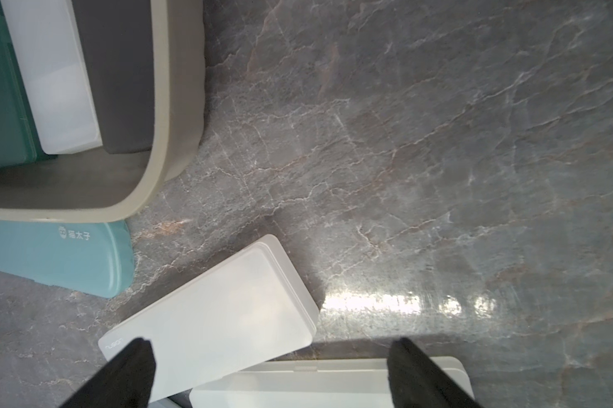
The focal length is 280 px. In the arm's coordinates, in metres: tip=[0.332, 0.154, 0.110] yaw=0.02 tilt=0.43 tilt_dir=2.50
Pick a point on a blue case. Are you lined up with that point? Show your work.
Blue case: pixel (79, 257)
Going straight down, the gripper lands at: (320, 249)
Gap right in the image ~ -0.208 m
Gap up in the image ~ -0.030 m
Image right, in the arm's axes = (cos(yaw), sin(yaw)) = (cos(0.02), sin(0.02)) = (1.000, 0.020)
Image up, in the arm's axes = (-sin(yaw), cos(yaw)) = (-0.020, 1.000)
Move = gap right * image right + gap up * image up = -0.208 * (1.000, 0.020) + (-0.030) * (-0.020, 1.000) = (-0.207, -0.034) m
Goal = tip + move = (0.332, 0.154) + (-0.207, -0.034) = (0.125, 0.120) m
Length of the move = sqrt((-0.207)**2 + (-0.034)**2) = 0.210 m
Lined up (within 0.02 m)? 0.210 >= 0.02, so no
